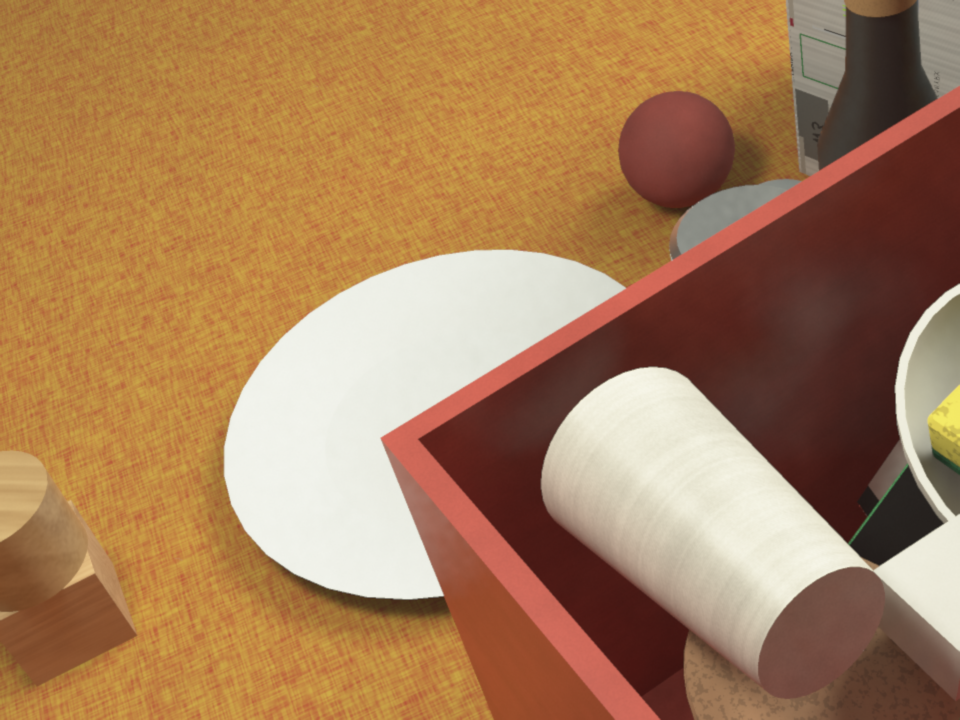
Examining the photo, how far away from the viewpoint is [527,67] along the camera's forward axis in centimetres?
100.3

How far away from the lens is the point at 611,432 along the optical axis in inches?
18.14

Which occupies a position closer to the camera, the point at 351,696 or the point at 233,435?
the point at 351,696

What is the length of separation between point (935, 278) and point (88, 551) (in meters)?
0.41

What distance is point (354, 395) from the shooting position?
0.81 metres

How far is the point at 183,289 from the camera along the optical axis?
91.4cm

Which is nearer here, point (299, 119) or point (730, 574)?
point (730, 574)

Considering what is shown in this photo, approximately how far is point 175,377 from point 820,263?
0.45 meters

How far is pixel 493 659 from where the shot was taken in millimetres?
516

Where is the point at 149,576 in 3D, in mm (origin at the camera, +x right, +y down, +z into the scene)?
(-172, 113, 752)

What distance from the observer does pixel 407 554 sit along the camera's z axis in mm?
711

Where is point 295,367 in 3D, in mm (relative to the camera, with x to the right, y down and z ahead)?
(-105, 4, 819)

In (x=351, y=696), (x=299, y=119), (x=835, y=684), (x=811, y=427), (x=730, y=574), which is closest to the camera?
(x=730, y=574)

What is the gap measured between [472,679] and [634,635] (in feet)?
0.31

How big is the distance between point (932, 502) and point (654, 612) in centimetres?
16.1

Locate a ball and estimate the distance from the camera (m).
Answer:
(676, 149), 0.816 m

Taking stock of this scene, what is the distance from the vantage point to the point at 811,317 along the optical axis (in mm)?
552

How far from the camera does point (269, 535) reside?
731 mm
